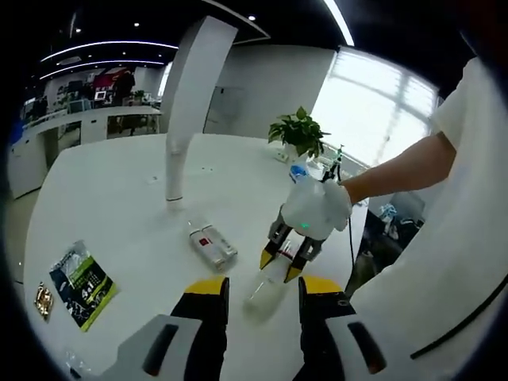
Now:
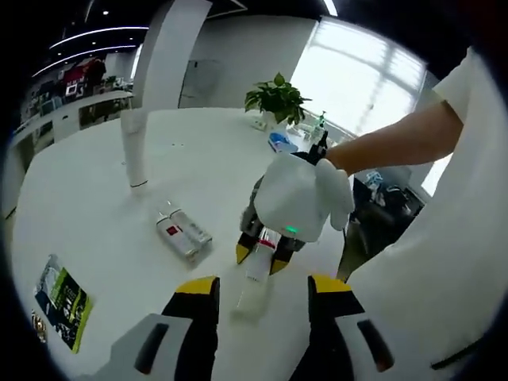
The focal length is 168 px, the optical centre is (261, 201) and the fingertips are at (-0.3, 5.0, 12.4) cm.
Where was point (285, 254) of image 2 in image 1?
[299, 262]
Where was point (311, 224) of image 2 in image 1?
[320, 224]
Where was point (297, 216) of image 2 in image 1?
[310, 218]
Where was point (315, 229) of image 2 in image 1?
[323, 229]
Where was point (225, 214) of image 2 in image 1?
[249, 233]
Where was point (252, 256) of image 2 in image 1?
[273, 263]
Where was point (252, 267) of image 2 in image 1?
[271, 271]
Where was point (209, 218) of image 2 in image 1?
[236, 235]
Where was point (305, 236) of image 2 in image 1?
[315, 234]
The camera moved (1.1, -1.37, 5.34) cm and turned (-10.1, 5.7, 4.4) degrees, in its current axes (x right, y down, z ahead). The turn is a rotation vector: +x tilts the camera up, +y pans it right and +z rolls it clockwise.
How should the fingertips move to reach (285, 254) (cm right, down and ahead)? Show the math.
In image 1: (299, 262)
Lens distortion: too large to triangulate
Depth ≈ 22.9 cm
Right of the camera ≈ 3.4 cm
Down from the camera ≈ 7.5 cm
From the fingertips = (right, down, depth) − fingertips = (3.4, 7.5, 22.9) − (-0.3, 5.0, 12.4) = (3.7, 2.5, 10.5) cm
Would closing now pinch that exact spot? no
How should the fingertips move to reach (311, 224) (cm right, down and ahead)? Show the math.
In image 1: (320, 224)
Lens distortion: too large to triangulate
Depth ≈ 13.4 cm
Right of the camera = (x − centre x) × depth / focal length = (311 − 261) × 13.4 / 168 = 4.0 cm
Down from the camera = (y − centre y) × depth / focal length = (224 − 201) × 13.4 / 168 = 1.8 cm
From the fingertips = (right, down, depth) − fingertips = (4.0, 1.8, 13.4) − (-0.3, 5.0, 12.4) = (4.3, -3.2, 1.0) cm
Would closing now pinch that exact spot? no
